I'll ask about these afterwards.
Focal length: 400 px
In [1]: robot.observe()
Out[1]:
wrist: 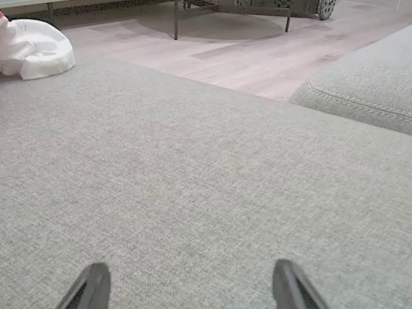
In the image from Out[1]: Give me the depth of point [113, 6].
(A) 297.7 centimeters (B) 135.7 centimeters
(A) 297.7 centimeters
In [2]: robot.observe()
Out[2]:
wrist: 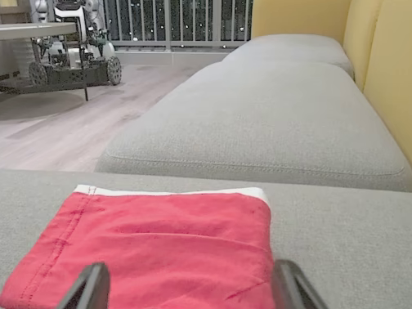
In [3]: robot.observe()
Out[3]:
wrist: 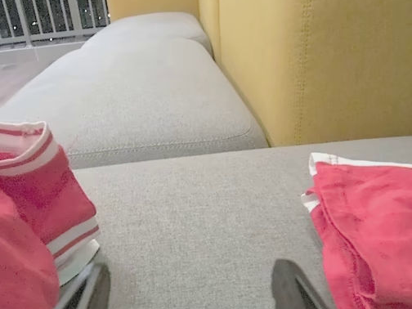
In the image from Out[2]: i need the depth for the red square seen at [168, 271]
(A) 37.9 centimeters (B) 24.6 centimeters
(B) 24.6 centimeters
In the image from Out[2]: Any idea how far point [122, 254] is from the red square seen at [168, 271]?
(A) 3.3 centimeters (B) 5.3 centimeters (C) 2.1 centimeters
(A) 3.3 centimeters
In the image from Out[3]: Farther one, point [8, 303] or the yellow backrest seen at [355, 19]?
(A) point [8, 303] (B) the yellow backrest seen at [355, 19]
(B) the yellow backrest seen at [355, 19]
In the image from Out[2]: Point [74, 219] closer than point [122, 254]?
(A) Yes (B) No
(B) No
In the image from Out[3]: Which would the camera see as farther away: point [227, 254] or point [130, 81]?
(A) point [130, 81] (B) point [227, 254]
(A) point [130, 81]
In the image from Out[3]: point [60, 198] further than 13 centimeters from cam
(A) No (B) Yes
(B) Yes
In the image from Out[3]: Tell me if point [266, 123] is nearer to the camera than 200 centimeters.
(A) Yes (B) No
(A) Yes
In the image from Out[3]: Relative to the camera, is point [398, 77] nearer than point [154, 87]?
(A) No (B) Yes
(B) Yes
